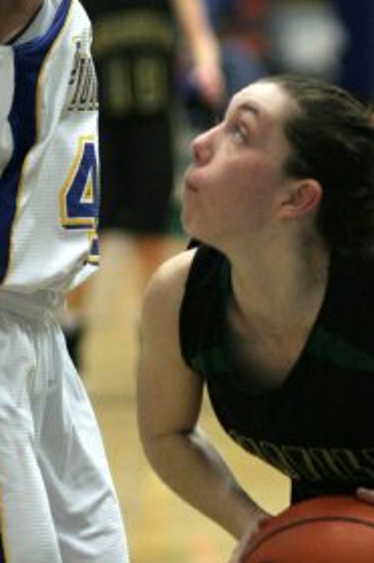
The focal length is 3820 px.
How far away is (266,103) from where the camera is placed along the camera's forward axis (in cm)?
522

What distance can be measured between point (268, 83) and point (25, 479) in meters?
0.65

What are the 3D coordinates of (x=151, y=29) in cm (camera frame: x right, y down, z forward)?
(-14, -100, 1508)

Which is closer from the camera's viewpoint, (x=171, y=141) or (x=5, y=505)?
(x=5, y=505)

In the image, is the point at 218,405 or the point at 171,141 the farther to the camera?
the point at 171,141

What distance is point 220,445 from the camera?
1324 centimetres

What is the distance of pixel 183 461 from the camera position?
18.0 ft

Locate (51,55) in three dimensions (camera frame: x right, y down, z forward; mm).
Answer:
(-190, -316, 5338)

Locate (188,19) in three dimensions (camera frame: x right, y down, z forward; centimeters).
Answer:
(0, -102, 1483)

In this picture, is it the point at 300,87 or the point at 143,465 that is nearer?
the point at 300,87

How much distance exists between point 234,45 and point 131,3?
12944mm

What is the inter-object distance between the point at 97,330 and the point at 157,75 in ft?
9.30

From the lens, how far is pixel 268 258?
5235 mm

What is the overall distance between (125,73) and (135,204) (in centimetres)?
53

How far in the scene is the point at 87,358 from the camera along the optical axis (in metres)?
16.2

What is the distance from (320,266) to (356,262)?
2.2 inches

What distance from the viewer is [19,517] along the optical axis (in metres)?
5.24

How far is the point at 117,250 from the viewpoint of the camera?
21810mm

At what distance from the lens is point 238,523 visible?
5.37m

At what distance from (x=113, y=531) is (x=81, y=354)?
935cm

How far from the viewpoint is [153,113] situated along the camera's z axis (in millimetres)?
14806
